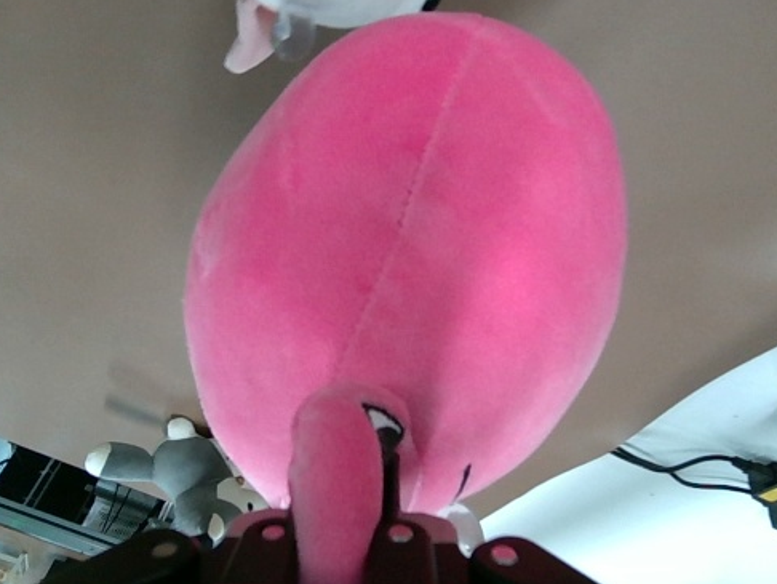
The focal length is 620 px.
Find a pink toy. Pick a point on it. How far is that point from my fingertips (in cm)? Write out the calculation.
Where the fingertips would meet: pixel (352, 514), depth ≈ 16.4 cm
Pink toy: pixel (406, 264), depth ≈ 15.8 cm
Ahead = object depth - fingertip depth = 15.8 - 16.4 = -0.6 cm
Right of the fingertips ≈ 1.4 cm
Down from the fingertips ≈ -6.6 cm
Total distance = √(ahead² + right² + down²) = √((-0.6)² + 1.4² + (-6.6)²) = 6.8 cm
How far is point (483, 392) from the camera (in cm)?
16.1
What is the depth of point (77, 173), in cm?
59.8
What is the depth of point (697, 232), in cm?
51.0
